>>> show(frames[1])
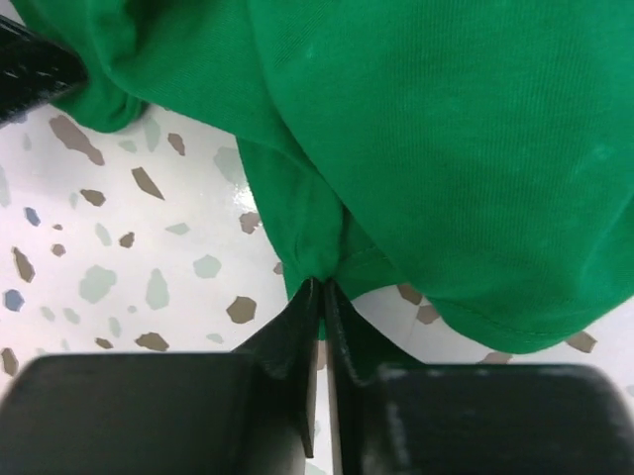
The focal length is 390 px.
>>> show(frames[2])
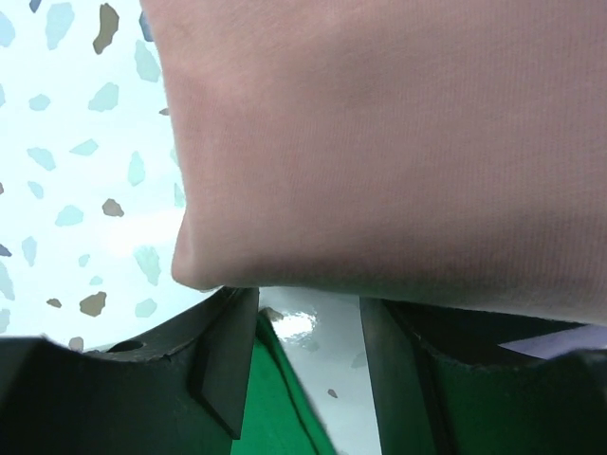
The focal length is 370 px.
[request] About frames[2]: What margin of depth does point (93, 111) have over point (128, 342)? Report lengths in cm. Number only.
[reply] 8.4
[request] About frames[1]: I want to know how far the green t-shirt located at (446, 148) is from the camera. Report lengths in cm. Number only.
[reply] 8.9
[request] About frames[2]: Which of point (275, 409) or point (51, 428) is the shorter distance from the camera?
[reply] point (51, 428)
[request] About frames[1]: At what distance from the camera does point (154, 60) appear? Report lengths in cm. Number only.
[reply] 11.5
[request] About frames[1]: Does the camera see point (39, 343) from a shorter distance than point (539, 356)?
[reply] no
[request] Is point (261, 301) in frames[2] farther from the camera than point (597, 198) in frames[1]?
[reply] yes
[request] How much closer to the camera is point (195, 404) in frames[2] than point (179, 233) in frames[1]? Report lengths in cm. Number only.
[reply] 10.1
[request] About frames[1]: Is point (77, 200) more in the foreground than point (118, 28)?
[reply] no
